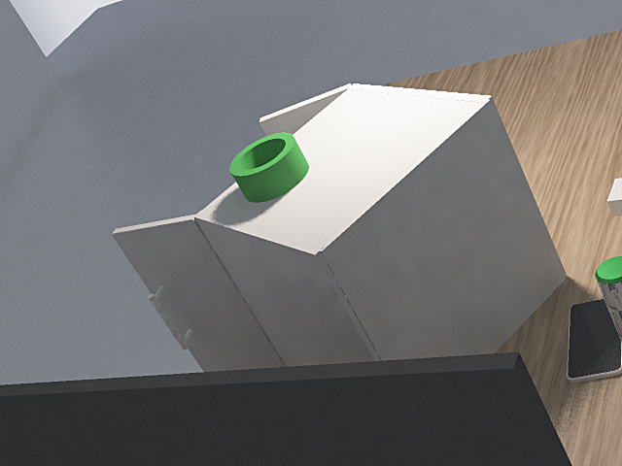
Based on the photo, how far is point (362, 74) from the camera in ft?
14.793

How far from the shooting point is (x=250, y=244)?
1.477 m

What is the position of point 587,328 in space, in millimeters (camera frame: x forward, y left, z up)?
(1490, -386, -134)

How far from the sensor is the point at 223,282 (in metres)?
1.640

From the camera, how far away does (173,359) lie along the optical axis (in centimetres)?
335.2

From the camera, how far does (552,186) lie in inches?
72.04

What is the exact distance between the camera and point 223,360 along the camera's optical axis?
1.766 m

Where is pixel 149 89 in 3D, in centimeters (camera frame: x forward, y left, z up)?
(561.7, 85.3, 75.5)

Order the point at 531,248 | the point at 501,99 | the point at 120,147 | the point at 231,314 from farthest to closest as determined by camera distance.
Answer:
1. the point at 120,147
2. the point at 501,99
3. the point at 231,314
4. the point at 531,248

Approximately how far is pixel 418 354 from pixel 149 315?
2.306m

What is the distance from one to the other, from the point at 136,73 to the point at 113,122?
60.2 cm

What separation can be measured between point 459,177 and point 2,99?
476.4 centimetres

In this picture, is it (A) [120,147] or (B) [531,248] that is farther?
(A) [120,147]

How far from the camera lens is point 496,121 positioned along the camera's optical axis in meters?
1.472

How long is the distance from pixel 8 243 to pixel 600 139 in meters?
3.436

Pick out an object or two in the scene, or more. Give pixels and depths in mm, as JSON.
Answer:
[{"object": "phone", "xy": [592, 343], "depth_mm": 1462}]

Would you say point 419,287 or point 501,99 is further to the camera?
point 501,99

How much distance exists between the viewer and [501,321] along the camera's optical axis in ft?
5.071
